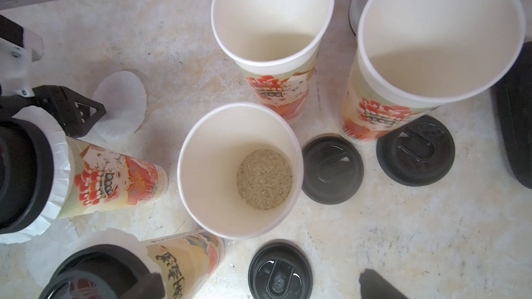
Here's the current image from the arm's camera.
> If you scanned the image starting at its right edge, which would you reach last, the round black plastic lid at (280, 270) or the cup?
The round black plastic lid
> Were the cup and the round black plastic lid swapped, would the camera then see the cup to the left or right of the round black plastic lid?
Left
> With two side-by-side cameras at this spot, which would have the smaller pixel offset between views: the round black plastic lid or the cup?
The round black plastic lid
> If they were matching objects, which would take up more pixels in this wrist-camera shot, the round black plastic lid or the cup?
The cup
